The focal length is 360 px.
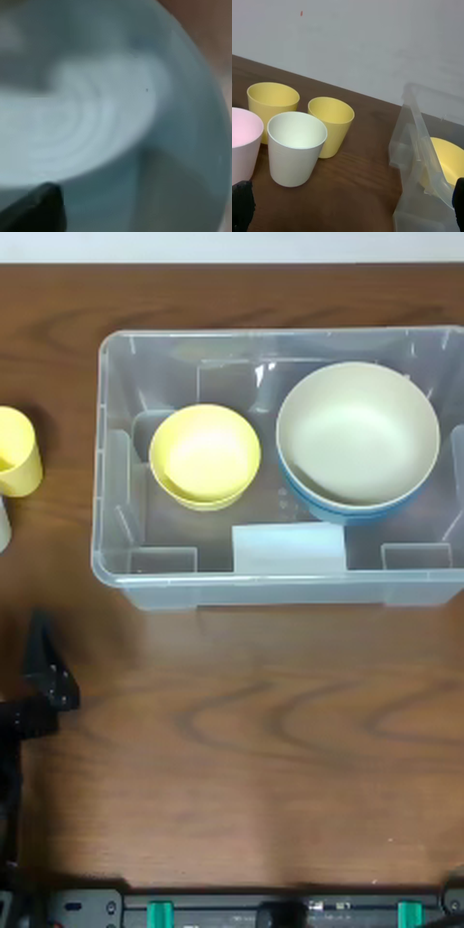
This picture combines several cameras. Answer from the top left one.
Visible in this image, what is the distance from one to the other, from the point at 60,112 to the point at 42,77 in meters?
0.014

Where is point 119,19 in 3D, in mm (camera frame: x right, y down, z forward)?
(1, -31, 116)

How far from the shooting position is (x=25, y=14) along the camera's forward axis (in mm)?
119

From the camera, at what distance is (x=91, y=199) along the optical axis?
5.69 inches

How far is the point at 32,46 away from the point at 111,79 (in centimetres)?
2.8

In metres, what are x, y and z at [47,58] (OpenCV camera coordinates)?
(-0.022, -0.019, 0.125)

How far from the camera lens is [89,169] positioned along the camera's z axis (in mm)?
142

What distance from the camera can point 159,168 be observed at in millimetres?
136

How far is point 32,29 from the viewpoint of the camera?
0.121m

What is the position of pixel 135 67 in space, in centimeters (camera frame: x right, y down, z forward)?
(0.7, -1.6, 12.3)

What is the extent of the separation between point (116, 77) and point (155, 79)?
1.3 cm

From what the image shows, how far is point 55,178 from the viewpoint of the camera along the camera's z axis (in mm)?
145

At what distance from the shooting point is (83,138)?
0.448 ft

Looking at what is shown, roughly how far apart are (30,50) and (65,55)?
11mm

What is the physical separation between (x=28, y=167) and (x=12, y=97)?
28 mm

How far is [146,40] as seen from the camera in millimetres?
119

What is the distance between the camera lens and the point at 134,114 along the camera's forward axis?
0.131m
